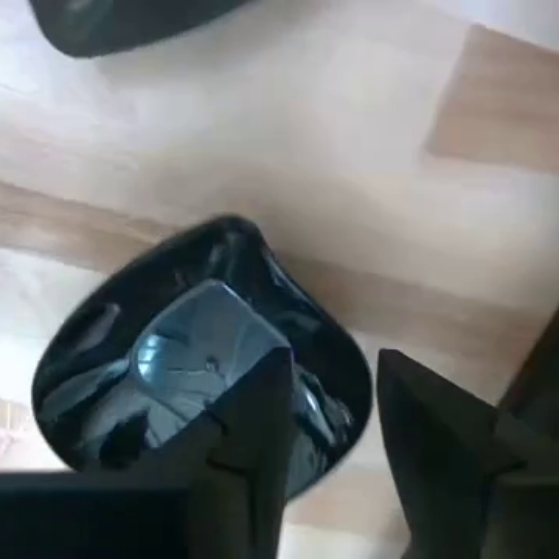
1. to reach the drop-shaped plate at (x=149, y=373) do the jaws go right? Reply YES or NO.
NO
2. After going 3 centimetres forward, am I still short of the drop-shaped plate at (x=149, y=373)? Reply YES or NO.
NO
